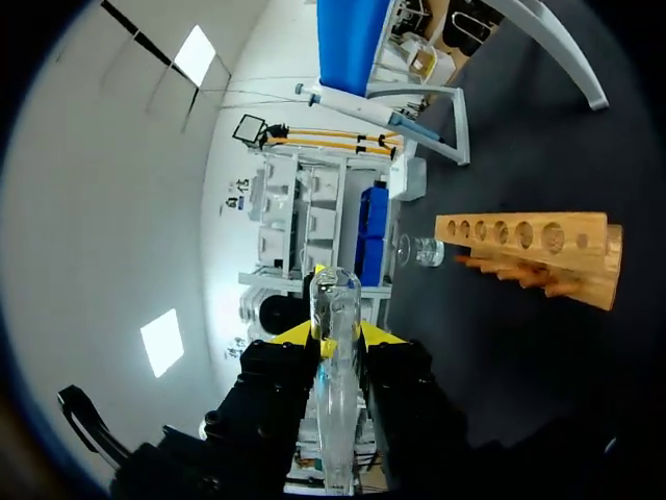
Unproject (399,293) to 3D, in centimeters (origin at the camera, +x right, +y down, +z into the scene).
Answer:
(19.8, 16.1, 67.4)

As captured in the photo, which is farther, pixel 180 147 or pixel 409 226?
pixel 180 147

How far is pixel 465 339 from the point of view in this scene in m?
0.29

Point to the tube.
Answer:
(335, 302)

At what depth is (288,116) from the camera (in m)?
2.25

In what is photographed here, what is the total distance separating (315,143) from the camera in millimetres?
1612

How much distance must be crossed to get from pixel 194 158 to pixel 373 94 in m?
2.51

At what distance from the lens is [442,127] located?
0.41m

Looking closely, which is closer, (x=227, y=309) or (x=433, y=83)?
(x=433, y=83)

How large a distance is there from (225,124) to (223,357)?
317.9 centimetres

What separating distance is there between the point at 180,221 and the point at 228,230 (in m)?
0.60

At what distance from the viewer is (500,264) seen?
185 millimetres

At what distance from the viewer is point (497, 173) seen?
0.800 ft

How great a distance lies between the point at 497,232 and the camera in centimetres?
15.9

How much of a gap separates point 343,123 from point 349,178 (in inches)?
26.65

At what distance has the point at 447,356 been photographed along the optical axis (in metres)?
0.33

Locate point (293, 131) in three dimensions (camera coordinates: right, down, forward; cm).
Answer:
(-41.2, -105.4, 186.7)

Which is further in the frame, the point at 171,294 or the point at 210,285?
the point at 210,285
